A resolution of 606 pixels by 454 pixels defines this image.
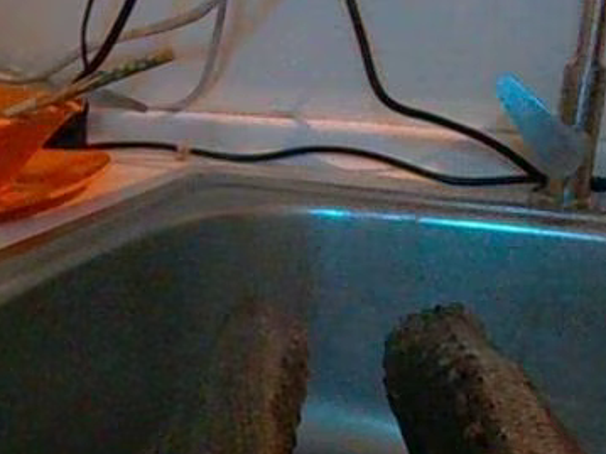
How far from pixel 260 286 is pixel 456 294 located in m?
0.12

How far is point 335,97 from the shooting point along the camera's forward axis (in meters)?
0.53

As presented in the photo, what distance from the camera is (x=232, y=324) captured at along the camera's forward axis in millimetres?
95

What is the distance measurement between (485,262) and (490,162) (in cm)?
9.3

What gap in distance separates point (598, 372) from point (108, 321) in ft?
0.94

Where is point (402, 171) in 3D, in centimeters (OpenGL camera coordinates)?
(7.2, 4.0, -50.0)

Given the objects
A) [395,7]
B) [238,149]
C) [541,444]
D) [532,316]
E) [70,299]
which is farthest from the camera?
[238,149]

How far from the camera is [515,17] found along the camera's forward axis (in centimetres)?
46.2

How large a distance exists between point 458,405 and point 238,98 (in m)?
0.50

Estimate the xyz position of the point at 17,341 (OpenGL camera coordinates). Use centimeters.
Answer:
(-12.7, -5.1, -29.9)

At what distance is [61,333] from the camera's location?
32.6 cm

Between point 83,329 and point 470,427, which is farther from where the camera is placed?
point 83,329

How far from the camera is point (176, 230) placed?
409mm

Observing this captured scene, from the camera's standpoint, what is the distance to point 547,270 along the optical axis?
0.41m

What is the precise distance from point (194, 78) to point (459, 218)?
255 mm

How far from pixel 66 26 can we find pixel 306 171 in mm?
238

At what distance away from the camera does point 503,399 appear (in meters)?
0.07

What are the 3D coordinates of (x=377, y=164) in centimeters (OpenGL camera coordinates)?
(5.4, 4.5, -50.9)

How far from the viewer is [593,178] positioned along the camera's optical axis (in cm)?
45.9

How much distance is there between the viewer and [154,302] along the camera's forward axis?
39.3cm

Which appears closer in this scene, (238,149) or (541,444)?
(541,444)

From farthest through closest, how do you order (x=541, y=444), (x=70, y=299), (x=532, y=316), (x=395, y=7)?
(x=395, y=7) > (x=532, y=316) > (x=70, y=299) > (x=541, y=444)
